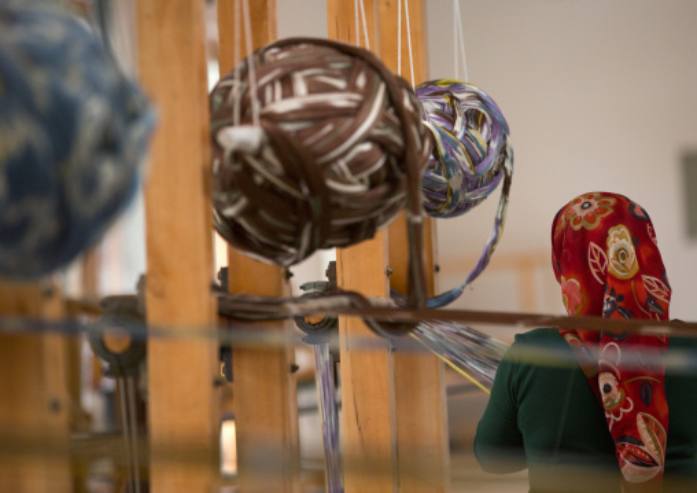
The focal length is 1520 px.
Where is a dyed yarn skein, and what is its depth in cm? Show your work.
Pixel: (312, 148)
Opposite edges: (224, 236), (388, 72)
Size in the image = √((388 - 224)² + (236 - 72)²) = 232 px
Physical size ≈ 26.0 cm
Depth = focal length · physical size / size in the image = 1520 · 26.0 / 232 = 170.3 cm
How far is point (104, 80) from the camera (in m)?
1.406
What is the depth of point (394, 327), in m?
1.886
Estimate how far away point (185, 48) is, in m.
1.723
